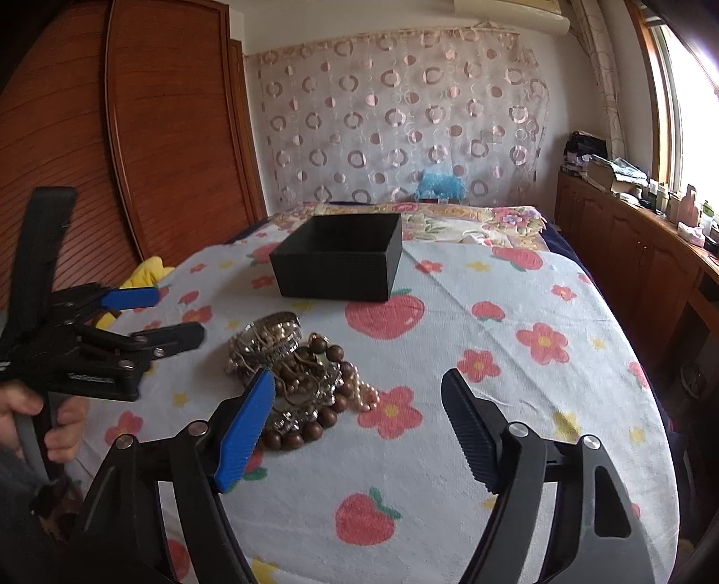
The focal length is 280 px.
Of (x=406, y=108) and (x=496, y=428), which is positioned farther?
(x=406, y=108)

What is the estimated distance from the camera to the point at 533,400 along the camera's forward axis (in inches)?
6.47

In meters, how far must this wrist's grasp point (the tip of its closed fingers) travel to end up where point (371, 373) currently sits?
0.083

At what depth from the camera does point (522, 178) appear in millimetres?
1650

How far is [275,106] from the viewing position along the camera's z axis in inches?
69.42

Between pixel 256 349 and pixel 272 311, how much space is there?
9.3cm

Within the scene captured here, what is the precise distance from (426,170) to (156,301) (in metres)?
2.080

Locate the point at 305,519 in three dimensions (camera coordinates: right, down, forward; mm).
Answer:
(-30, 123, 120)

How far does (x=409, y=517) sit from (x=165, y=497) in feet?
0.532

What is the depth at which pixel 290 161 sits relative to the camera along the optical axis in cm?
204.5

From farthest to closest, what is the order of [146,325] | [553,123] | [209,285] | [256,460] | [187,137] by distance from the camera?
[553,123] > [187,137] > [209,285] > [146,325] > [256,460]

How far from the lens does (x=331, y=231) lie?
378 mm

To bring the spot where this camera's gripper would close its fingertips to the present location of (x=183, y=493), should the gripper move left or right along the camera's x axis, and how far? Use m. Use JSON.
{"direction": "left", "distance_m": 0.042}

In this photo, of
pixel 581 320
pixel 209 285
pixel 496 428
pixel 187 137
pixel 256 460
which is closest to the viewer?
pixel 496 428

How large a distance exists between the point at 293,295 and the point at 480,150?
200.0 centimetres

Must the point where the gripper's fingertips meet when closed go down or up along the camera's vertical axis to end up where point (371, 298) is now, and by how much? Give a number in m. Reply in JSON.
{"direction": "up", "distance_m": 0.040}

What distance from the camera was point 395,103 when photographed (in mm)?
1615

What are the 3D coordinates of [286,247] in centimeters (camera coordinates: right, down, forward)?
(-8.4, -6.5, 31.2)

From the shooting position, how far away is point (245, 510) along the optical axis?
12.3cm

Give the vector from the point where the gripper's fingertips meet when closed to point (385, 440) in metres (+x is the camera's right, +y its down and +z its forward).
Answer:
(0.016, 0.052, 0.032)

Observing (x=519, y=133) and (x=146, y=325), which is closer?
(x=146, y=325)

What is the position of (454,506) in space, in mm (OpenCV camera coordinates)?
(54, 115, 117)

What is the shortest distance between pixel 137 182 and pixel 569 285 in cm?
116.9

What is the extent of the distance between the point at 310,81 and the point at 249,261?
6.677 feet

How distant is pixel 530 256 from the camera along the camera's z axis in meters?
0.338

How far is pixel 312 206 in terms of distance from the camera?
1488mm

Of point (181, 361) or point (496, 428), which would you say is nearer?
point (496, 428)
